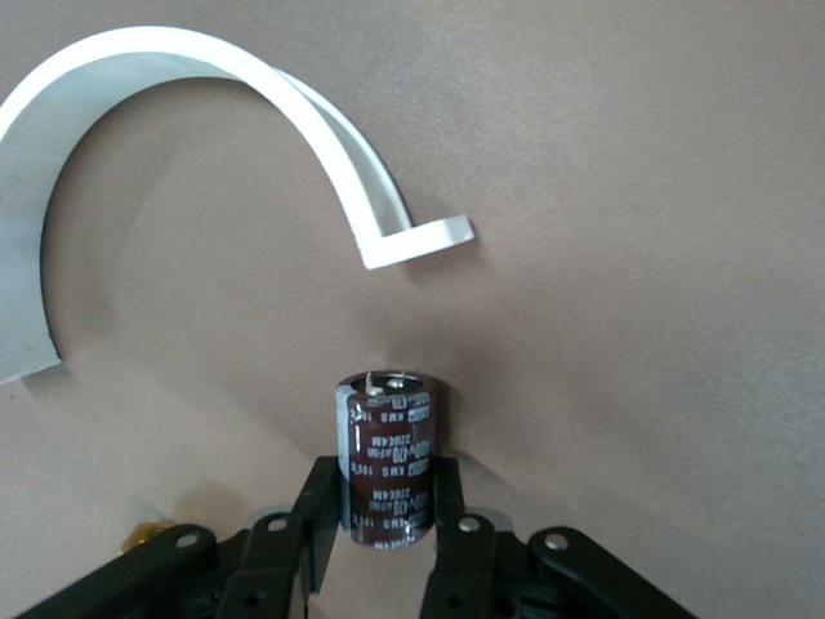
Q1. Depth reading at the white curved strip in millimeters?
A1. 153 millimeters

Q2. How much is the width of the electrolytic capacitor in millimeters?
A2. 28 millimeters

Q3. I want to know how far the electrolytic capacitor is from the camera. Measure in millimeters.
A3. 139 millimeters

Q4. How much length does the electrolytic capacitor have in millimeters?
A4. 51 millimeters

